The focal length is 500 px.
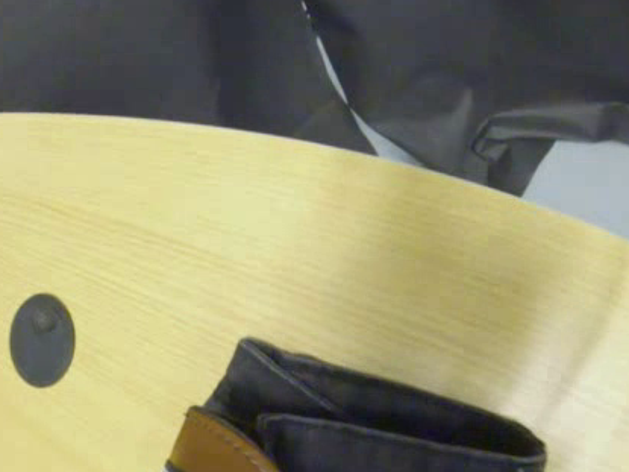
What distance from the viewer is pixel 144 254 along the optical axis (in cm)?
23.2

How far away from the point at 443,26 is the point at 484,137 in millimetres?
308

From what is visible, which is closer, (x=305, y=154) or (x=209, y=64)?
(x=305, y=154)

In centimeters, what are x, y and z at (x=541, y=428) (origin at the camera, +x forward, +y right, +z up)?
(16.3, 9.4, -7.4)

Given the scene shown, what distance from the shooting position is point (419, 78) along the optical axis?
705 mm

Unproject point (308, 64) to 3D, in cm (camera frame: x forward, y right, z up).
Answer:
(61.3, 0.7, 25.8)

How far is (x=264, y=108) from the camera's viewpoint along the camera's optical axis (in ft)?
1.73

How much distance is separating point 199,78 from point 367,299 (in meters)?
0.29

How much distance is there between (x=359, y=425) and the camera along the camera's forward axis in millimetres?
169

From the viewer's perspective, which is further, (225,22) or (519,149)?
(519,149)

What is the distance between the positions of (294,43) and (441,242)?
459 millimetres

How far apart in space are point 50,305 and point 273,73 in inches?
15.67

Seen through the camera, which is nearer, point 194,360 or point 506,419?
point 506,419

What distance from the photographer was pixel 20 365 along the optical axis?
0.788 ft

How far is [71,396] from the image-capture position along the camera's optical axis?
0.23 m

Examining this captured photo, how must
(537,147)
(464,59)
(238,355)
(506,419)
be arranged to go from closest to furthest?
(506,419), (238,355), (464,59), (537,147)

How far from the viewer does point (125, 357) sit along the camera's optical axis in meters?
0.22

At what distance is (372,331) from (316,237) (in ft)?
0.17

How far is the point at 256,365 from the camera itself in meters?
0.19

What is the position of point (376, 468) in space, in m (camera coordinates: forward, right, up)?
(0.157, 0.027, -0.091)

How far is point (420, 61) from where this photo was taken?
669 millimetres

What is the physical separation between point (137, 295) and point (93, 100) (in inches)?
8.38

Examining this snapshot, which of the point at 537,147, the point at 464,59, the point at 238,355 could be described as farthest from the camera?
the point at 537,147
